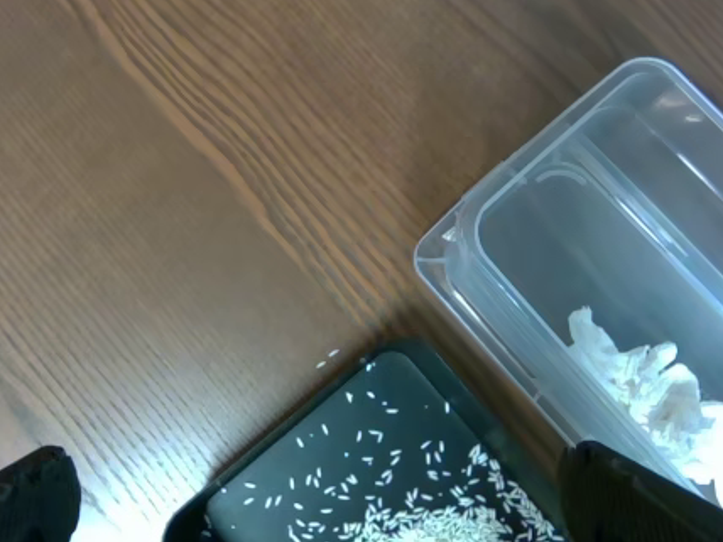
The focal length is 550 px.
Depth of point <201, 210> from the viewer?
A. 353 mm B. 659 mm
A.
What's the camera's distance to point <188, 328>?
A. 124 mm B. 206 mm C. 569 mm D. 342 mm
D.
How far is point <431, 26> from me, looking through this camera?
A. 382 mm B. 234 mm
A.
